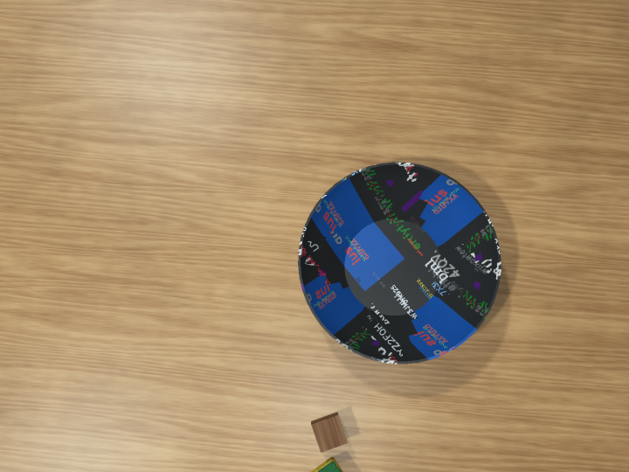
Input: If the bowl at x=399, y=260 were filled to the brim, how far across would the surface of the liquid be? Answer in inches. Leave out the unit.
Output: 8.0
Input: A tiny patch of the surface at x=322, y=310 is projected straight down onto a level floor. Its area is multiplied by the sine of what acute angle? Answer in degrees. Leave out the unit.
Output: 37
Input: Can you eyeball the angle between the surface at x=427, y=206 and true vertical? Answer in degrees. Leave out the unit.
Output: 42
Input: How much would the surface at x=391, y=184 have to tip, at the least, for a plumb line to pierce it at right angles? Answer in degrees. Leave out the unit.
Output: 50
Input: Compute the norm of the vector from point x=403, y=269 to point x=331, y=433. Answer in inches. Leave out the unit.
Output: 7.5
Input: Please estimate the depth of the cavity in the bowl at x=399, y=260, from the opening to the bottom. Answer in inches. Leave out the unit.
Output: 2.2
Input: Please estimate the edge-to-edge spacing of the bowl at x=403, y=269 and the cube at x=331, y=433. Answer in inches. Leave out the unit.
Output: 2.8
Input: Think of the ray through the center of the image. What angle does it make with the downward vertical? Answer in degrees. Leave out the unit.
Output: 9
